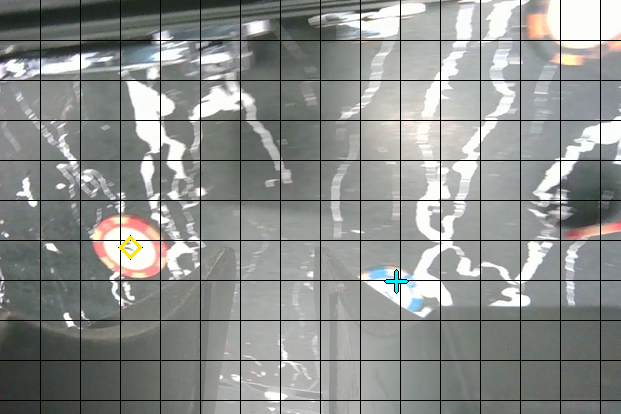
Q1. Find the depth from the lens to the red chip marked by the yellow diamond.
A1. 201 mm.

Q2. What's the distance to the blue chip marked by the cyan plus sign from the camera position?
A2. Around 198 mm.

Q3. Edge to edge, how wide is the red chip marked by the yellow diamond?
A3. The red chip marked by the yellow diamond: about 40 mm.

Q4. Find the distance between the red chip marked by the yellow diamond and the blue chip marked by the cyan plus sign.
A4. That's roughly 143 mm.

